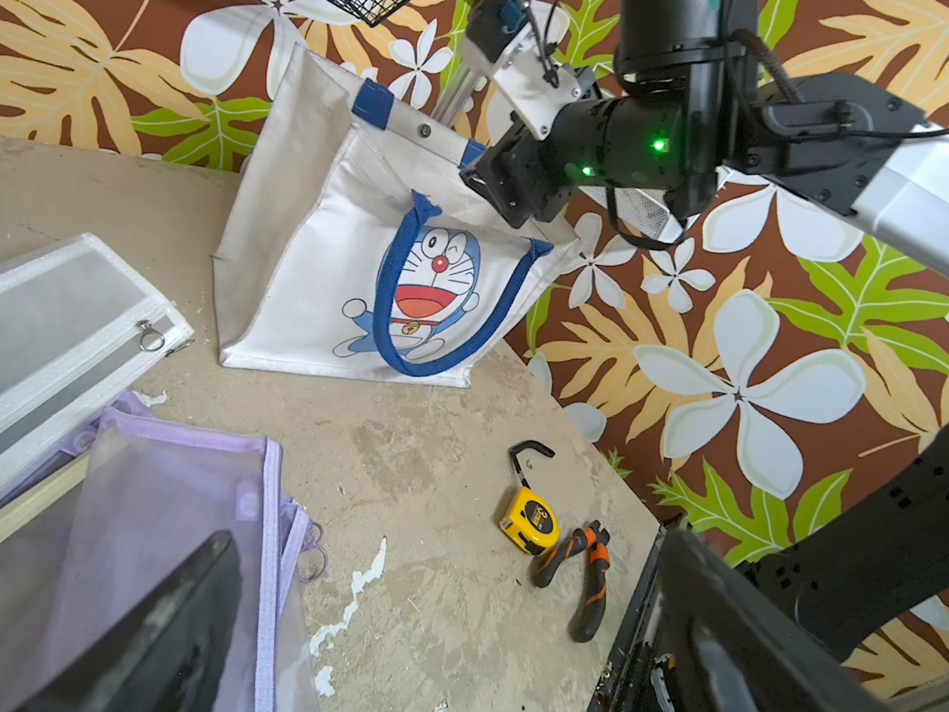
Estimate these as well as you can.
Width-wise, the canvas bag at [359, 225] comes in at 32.0 cm.
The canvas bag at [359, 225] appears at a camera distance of 39.5 cm.
